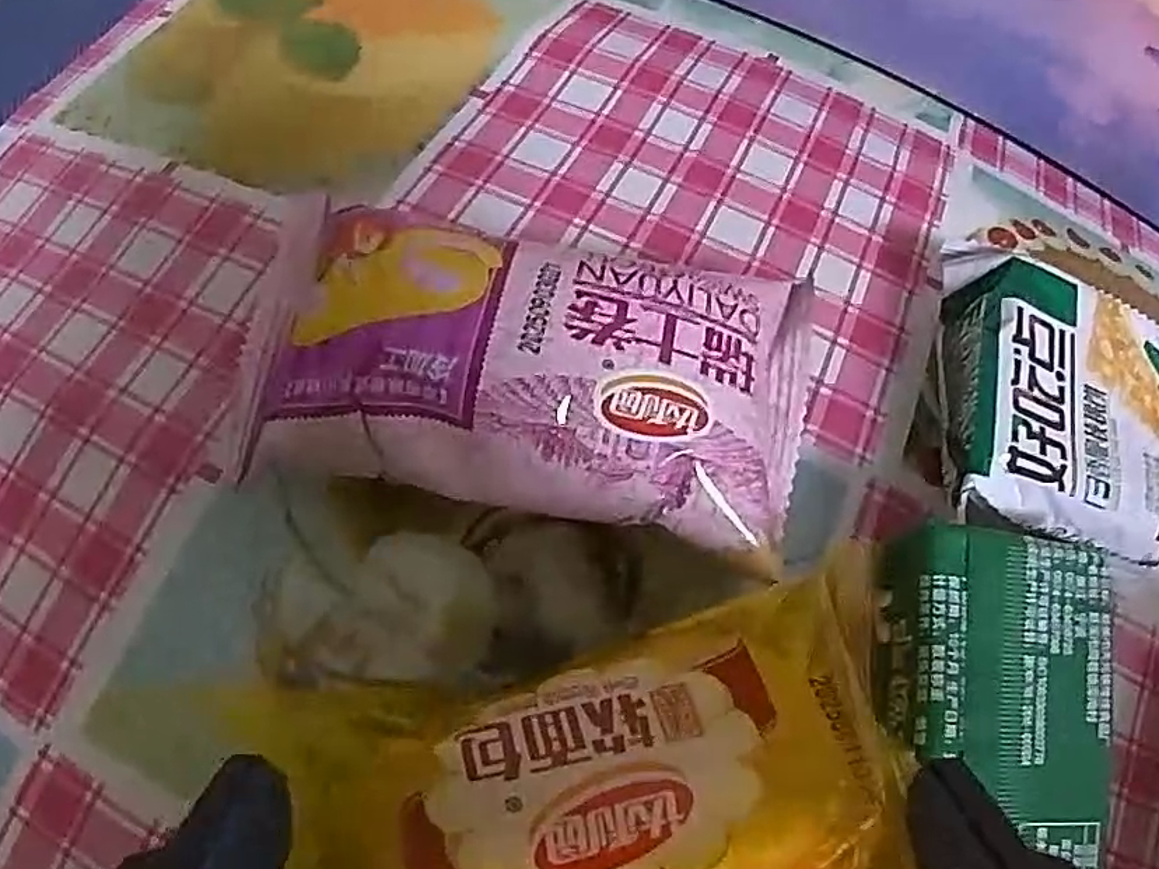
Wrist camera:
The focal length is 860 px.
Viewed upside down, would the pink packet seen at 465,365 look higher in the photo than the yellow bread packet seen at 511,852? no
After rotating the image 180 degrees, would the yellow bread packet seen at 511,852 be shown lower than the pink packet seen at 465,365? no
